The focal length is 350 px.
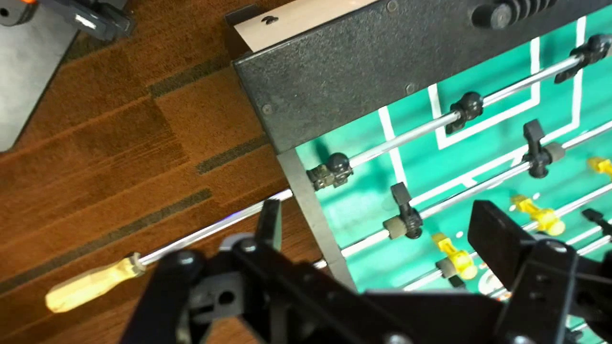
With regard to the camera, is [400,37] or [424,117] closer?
[400,37]

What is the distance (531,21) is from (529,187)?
44.2 cm

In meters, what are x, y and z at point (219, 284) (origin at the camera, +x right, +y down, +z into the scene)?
(-0.028, 0.036, 0.112)

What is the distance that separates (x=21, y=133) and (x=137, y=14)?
0.811 m

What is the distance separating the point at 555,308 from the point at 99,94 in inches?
51.15

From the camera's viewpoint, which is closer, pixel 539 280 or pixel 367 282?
pixel 539 280

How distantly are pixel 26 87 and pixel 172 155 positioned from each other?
3.001 ft

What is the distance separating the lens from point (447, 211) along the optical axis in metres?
0.721

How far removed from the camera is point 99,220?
4.292 feet

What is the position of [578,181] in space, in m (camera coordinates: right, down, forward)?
(0.613, 0.021, 0.799)

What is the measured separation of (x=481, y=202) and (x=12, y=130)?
18.55 inches

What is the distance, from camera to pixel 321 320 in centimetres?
7.9

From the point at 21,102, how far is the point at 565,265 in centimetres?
49.0

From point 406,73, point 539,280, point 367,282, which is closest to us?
point 539,280

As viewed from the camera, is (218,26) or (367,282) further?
(218,26)

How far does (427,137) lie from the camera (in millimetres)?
631

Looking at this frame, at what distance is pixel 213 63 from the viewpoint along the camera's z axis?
1.174 metres

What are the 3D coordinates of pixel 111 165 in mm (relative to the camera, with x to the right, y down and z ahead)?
(-693, -27, 1231)

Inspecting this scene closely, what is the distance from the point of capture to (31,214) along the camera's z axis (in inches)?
48.36

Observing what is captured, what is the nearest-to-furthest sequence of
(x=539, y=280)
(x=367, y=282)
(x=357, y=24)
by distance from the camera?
(x=539, y=280), (x=357, y=24), (x=367, y=282)

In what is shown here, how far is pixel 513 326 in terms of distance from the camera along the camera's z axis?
0.074m

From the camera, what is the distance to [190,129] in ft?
4.100

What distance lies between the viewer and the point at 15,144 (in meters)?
0.395
